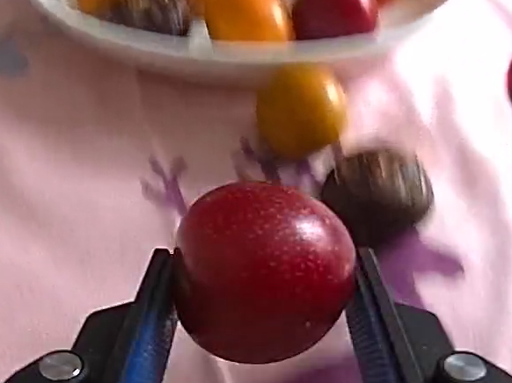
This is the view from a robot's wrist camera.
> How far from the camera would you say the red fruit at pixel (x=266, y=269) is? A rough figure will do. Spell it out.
Ninety-nine millimetres.
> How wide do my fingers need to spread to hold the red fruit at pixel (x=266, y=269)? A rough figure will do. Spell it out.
Thirty-five millimetres.
